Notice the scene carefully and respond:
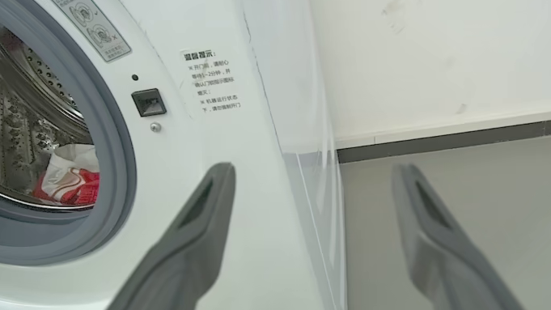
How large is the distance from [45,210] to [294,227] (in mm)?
362

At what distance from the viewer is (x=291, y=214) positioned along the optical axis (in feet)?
1.16

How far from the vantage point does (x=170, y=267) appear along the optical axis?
0.262ft

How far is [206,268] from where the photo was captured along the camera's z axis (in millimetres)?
88

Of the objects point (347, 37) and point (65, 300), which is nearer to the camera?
point (65, 300)

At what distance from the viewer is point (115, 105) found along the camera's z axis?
337 millimetres

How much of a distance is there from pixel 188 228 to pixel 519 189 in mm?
870

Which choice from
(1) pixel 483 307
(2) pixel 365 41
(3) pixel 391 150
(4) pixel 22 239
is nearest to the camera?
(1) pixel 483 307

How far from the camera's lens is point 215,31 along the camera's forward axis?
0.27 meters

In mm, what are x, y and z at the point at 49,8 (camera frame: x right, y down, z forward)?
(-163, -106, 297)

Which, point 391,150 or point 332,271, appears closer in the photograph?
point 332,271

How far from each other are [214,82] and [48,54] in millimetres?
133

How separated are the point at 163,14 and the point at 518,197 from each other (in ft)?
2.55

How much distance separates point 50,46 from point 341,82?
0.69m

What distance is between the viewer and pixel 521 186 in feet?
2.59

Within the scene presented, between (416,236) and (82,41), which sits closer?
(416,236)

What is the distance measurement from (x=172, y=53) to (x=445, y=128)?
2.584 ft

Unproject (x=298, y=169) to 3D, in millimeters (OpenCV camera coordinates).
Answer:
(22, 13, 377)

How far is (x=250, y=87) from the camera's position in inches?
11.39

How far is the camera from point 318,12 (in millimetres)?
834

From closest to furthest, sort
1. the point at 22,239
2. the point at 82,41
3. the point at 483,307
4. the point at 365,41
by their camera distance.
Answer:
the point at 483,307, the point at 82,41, the point at 22,239, the point at 365,41

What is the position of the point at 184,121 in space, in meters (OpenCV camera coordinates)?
(-0.074, -0.028, 0.331)

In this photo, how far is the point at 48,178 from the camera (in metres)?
0.59
